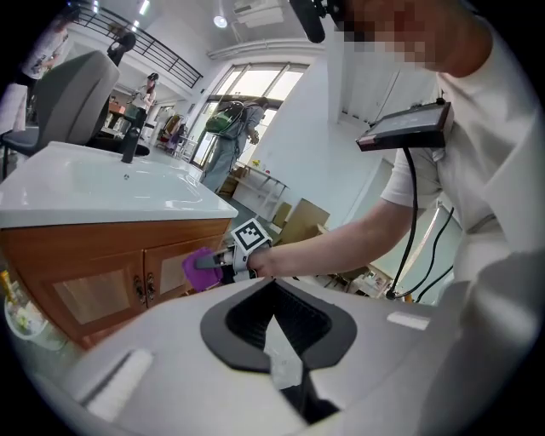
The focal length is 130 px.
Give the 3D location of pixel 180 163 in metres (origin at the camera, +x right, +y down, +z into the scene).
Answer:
(-2.870, -1.625, 3.398)

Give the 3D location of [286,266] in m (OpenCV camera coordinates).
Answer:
(0.034, 0.118, 0.282)

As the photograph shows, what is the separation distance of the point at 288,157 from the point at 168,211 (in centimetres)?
275.1

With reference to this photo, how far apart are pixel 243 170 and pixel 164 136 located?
13.964 ft

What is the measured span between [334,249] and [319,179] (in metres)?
2.49

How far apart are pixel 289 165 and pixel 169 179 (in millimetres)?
2512

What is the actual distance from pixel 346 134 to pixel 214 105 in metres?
4.76

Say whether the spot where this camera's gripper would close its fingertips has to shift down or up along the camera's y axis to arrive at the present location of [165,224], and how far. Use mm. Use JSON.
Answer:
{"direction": "up", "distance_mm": 32}

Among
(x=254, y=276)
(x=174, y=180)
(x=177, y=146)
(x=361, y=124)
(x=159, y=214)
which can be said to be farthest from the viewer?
(x=177, y=146)

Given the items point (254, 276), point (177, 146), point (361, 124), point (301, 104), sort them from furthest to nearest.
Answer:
point (177, 146)
point (301, 104)
point (361, 124)
point (254, 276)

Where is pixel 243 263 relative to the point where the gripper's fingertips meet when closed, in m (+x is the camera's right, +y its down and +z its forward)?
(-0.069, 0.053, 0.157)

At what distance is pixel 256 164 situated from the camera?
8.211 feet

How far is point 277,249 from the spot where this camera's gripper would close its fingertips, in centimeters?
18.9

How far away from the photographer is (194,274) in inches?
11.01

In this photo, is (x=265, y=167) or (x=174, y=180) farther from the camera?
(x=265, y=167)

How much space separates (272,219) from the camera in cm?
275.6

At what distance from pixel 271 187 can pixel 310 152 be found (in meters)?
1.14

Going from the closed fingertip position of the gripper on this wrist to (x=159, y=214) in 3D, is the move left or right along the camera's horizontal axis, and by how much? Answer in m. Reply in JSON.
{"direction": "left", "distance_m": 0.247}

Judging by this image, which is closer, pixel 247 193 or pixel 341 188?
pixel 341 188

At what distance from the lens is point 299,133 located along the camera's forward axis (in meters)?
2.53

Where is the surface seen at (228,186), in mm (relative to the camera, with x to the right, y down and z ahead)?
(-940, -637, 2680)

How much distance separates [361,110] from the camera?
1.76 metres

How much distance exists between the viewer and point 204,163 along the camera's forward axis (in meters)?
3.93

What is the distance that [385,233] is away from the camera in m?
0.23

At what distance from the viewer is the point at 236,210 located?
0.49 m

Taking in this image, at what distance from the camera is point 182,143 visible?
156.20 inches

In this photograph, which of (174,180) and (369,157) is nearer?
(174,180)
